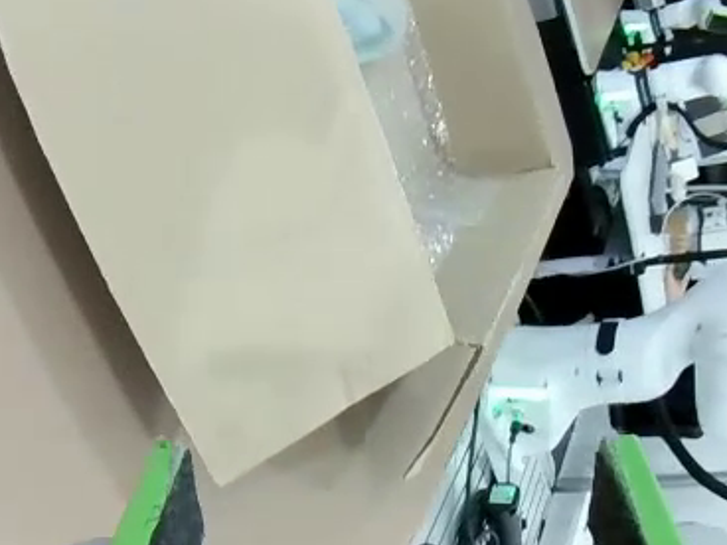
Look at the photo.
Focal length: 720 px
Question: Please report how much more distance separates the camera from the point at (447, 174) than from the point at (247, 38). [inches]
Answer: 10.9

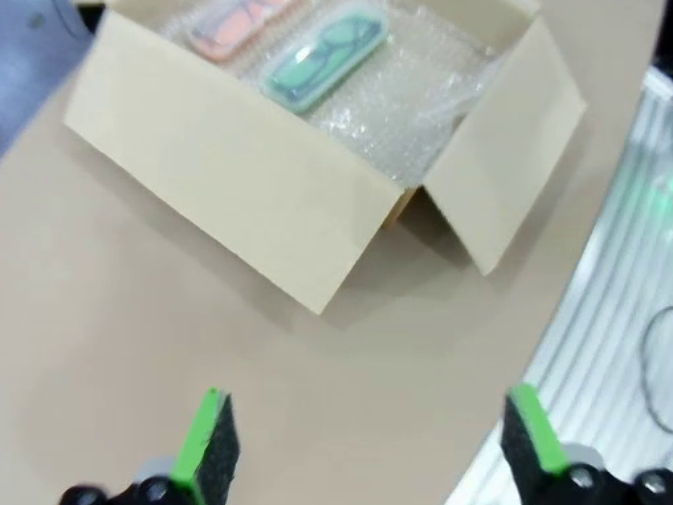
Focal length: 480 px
Question: Please report how much more distance separates the camera from the point at (28, 32) than from the point at (0, 378). [inches]
Answer: 46.5

